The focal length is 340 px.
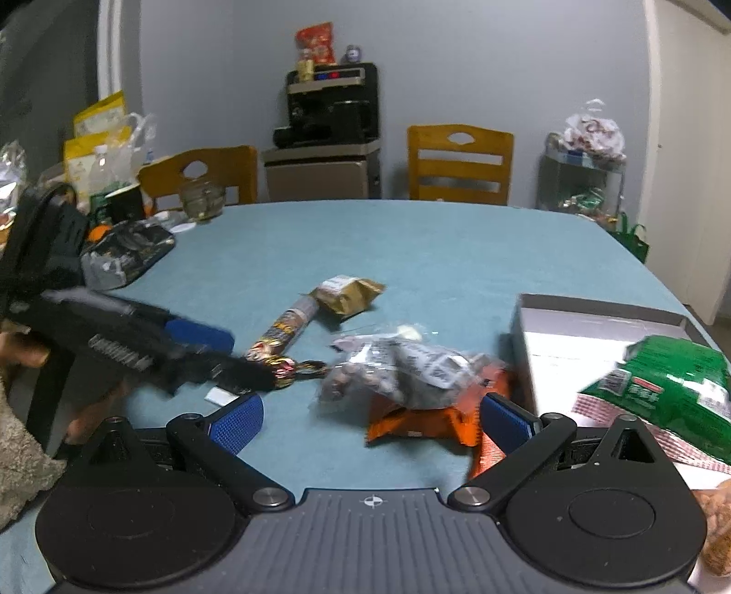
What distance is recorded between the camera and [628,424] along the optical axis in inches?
2.75

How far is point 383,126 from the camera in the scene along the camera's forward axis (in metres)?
1.388

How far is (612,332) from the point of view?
0.810ft

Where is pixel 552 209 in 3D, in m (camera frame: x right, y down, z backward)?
(0.798, -0.384, -1.277)

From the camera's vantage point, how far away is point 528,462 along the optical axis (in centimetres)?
6.3

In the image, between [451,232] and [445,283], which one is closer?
[445,283]

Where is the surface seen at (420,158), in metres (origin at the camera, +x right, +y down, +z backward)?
(0.230, -0.593, -1.362)

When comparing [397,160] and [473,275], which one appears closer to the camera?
[473,275]

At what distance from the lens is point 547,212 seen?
623 millimetres

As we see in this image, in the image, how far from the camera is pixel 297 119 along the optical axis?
4.494 ft

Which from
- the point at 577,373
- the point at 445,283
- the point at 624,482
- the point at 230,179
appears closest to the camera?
the point at 624,482

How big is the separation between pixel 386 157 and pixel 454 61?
0.554m

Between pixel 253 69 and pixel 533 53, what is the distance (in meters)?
1.289

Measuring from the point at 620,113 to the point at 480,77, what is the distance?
27.08 inches

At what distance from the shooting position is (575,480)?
0.051 m

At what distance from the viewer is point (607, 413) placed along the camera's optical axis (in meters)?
0.139

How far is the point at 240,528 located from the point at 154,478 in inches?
0.92

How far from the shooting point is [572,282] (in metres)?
0.360

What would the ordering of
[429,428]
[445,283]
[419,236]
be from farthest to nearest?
[419,236] → [445,283] → [429,428]

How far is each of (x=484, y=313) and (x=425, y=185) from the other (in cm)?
122.8

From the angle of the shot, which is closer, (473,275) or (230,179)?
(473,275)

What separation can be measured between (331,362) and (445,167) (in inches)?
48.19

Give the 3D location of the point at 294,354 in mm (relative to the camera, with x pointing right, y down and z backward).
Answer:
(-59, 47, -276)
